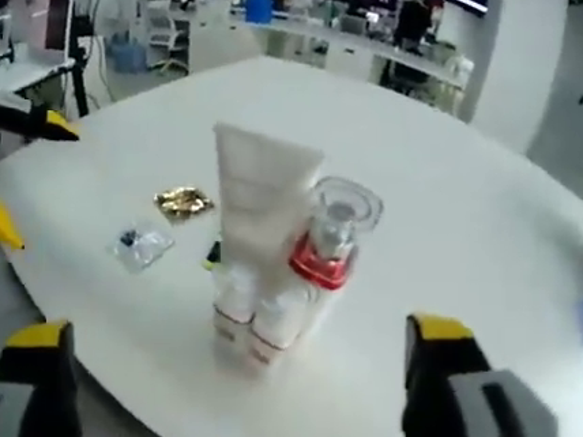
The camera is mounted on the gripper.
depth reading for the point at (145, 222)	12.7 inches
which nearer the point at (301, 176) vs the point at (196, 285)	The point at (301, 176)
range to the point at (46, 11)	14.5 inches
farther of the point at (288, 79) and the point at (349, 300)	The point at (288, 79)
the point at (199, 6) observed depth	91.1 inches
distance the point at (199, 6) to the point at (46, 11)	103.5 inches
